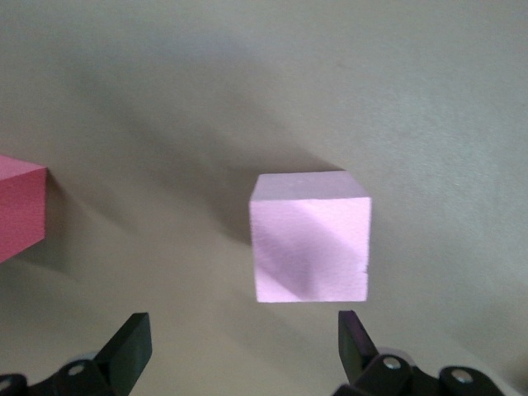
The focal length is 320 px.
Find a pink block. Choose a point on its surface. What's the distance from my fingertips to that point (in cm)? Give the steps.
Where the fingertips would meet: at (245, 315), depth ≈ 16.4 cm
Pink block: at (310, 218), depth ≈ 15.7 cm
Ahead = object depth - fingertip depth = 15.7 - 16.4 = -0.7 cm
Right of the fingertips ≈ 3.3 cm
Down from the fingertips ≈ -5.0 cm
Straight-line distance = sqrt(ahead^2 + right^2 + down^2) = sqrt((-0.7)^2 + 3.3^2 + (-5.0)^2) = 6.0 cm
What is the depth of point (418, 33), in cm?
18.4
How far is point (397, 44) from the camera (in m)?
0.186
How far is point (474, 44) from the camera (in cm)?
18.3
